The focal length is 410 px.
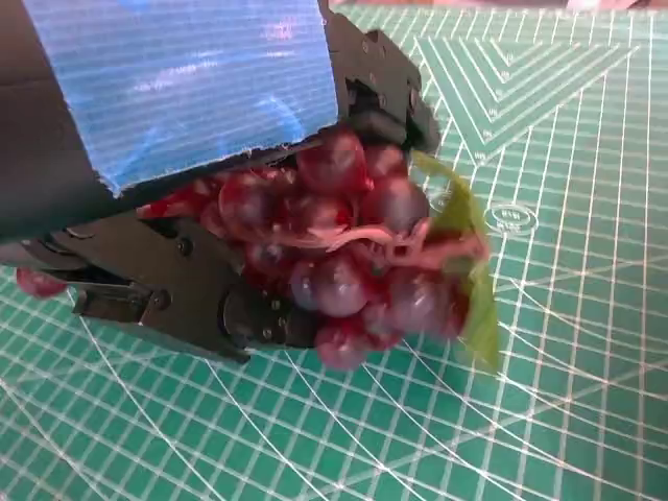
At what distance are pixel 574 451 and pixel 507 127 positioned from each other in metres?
0.145

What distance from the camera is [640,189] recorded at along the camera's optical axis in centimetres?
16.4

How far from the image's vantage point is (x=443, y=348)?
0.138 metres

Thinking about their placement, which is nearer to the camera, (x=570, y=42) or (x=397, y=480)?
(x=397, y=480)

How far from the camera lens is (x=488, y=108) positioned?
209 mm

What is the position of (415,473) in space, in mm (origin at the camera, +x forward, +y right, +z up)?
(117, 24, -63)

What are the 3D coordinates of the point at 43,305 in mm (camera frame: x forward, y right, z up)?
(177, -126, -23)

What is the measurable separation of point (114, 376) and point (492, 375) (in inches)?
5.28

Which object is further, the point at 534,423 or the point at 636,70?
the point at 636,70

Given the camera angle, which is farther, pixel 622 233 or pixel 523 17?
pixel 523 17

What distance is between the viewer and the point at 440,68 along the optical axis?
9.33 inches

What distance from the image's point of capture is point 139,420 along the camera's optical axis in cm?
14.0

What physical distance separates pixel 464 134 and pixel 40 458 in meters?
0.217

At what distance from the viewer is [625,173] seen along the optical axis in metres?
0.170

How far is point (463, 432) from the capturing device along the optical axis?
121 mm

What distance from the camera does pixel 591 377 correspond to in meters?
0.125

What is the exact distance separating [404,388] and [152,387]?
8.9 cm
